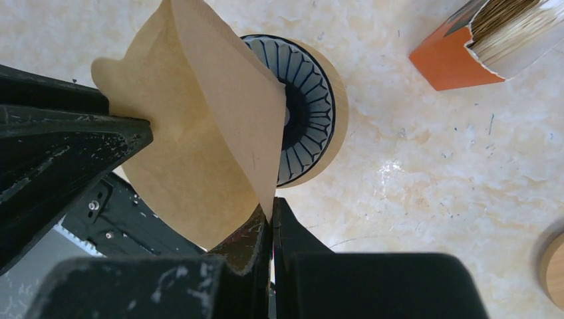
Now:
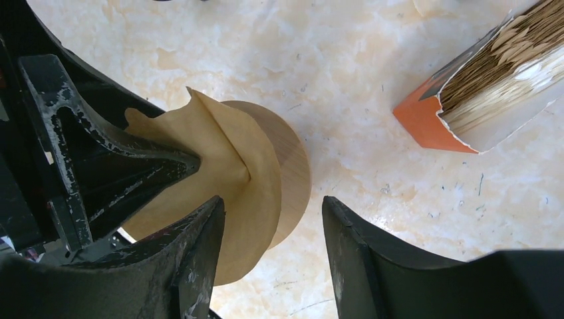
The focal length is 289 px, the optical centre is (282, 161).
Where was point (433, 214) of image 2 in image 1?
[446, 154]
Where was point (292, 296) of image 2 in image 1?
hidden
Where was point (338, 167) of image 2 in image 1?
[355, 114]
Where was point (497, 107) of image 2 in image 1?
[519, 39]
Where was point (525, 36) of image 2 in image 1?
out of view
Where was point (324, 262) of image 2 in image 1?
[343, 206]
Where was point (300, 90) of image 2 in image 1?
[317, 39]
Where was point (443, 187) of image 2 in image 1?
[456, 129]
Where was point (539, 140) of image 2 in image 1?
[548, 79]
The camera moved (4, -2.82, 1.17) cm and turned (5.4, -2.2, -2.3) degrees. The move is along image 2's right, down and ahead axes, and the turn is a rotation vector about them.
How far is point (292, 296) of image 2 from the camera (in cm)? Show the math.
Same point in image 1: hidden, so can't triangulate
Depth by eye ≈ 36.5 cm
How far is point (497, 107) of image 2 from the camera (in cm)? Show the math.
Same point in image 1: (519, 39)
Lens distortion: small
Corrected for the turn = (519, 39) rotated by (-5.4, 2.2, 2.3) degrees = (534, 76)
Parallax in x = 534 − 497 = 37 px
Pixels from centre = 534 − 282 = 252 px
Depth = (focal length × move right − pixels from centre × move ahead) ÷ parallax = (289 × 4 − 252 × 1.17) ÷ 37 = (1156 − 294.84) ÷ 37 = 861.16 ÷ 37 = 23.3 cm
